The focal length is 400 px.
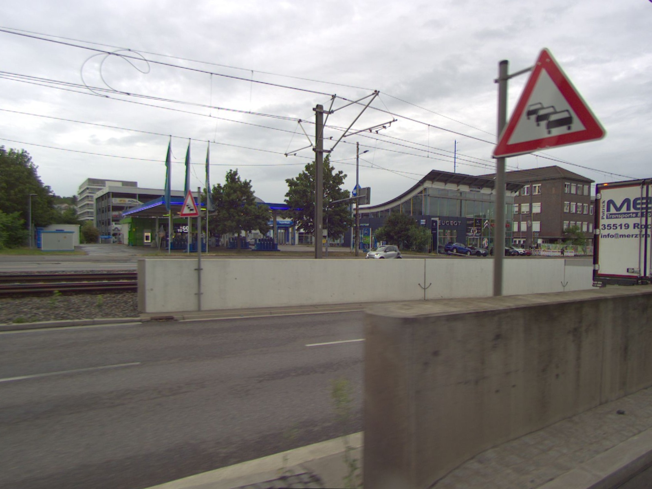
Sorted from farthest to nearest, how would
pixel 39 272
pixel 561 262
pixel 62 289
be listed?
pixel 561 262, pixel 39 272, pixel 62 289

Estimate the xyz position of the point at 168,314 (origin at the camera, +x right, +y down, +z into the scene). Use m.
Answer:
(-3.96, 1.68, 9.92)

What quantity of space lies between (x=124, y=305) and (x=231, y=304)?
110 inches

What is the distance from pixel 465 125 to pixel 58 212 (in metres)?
71.9

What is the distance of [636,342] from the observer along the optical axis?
406cm

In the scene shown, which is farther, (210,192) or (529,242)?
(529,242)

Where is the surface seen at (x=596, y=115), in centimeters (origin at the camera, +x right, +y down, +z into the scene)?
(189, -87, 289)

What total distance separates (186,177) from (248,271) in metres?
26.9

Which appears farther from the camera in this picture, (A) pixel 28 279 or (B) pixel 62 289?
(A) pixel 28 279

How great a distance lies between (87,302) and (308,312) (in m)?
5.65

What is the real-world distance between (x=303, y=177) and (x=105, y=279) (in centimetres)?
3430

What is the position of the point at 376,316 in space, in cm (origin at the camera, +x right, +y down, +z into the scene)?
(132, 183, 1061)

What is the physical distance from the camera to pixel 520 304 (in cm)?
1442

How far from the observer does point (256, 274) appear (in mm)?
11927

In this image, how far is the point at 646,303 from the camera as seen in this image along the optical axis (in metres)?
4.27

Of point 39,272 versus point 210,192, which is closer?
point 39,272

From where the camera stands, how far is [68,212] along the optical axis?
61518mm

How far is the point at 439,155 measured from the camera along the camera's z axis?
3603 mm

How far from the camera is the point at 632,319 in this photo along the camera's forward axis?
4065 millimetres

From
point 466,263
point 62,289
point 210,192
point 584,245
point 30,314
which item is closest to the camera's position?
point 30,314

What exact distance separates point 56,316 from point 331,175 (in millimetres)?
36344

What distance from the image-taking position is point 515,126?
3.32 metres

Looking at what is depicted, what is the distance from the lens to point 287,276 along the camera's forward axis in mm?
12502
